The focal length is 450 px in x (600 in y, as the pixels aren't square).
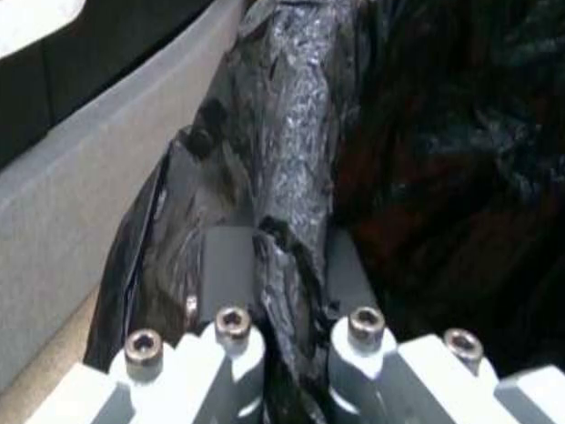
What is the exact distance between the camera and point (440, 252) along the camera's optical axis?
0.225 m

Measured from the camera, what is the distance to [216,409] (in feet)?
0.271

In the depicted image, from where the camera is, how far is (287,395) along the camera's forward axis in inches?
3.75

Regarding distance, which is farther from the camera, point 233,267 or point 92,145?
point 92,145

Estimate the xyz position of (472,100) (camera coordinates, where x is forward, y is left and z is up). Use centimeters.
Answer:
(19.5, -7.8, 3.5)

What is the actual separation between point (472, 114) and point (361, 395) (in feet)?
0.444

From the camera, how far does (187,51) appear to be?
2.377 feet

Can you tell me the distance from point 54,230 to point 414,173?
1.355ft

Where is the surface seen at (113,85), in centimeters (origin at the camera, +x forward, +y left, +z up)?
(55.8, 22.1, 12.4)

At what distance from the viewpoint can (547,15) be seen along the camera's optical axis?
176 millimetres

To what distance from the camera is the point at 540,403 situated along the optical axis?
7.8 centimetres

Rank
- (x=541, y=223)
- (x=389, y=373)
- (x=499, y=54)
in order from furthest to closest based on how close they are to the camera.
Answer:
(x=541, y=223), (x=499, y=54), (x=389, y=373)

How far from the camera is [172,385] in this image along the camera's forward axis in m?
0.078

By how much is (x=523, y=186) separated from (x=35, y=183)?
42.1 cm

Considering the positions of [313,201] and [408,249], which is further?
[408,249]

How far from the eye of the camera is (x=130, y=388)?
0.084 m

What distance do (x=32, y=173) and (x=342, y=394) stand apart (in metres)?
0.426

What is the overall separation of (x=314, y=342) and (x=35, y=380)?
50.4 centimetres

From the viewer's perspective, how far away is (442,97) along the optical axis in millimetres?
190

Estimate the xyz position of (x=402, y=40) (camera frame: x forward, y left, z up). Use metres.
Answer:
(0.158, -0.040, 0.044)

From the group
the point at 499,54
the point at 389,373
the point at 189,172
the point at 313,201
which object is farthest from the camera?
the point at 499,54

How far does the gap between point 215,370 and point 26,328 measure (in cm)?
47.1

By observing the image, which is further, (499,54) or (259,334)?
(499,54)
